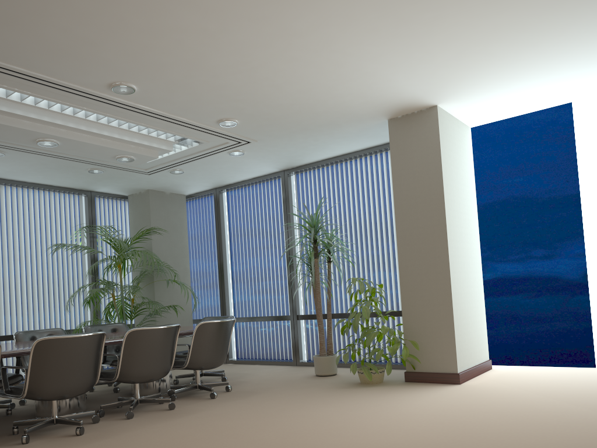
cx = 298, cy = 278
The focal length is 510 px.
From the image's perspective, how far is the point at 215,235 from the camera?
358 inches

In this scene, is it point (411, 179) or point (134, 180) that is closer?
point (411, 179)

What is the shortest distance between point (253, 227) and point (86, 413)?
4.59 m

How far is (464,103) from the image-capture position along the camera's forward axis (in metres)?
5.63

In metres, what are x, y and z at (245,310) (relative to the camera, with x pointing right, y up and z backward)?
(-0.90, -0.54, -8.74)

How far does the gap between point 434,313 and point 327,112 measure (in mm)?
2497

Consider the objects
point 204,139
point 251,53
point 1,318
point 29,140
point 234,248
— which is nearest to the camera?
point 251,53

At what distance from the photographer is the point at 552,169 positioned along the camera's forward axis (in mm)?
29341

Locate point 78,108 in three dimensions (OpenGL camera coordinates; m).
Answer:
(-2.16, 1.67, -5.05)

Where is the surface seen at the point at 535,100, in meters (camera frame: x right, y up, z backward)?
(2.62, 1.97, -5.69)

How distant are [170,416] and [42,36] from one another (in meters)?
3.32

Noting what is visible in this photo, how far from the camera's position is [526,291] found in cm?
2964

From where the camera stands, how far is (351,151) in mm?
7242

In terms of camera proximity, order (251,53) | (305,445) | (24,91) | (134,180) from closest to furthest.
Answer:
1. (305,445)
2. (251,53)
3. (24,91)
4. (134,180)

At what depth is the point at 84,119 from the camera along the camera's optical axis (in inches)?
212

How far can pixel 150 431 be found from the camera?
429 cm

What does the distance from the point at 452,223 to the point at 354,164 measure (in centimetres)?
212

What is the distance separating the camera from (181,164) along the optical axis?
7272 millimetres

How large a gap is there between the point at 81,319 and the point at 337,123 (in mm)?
5243

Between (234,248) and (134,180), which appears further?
(234,248)

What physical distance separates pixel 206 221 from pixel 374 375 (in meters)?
4.79

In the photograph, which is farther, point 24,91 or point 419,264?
point 419,264

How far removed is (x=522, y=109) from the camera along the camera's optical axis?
5.94m
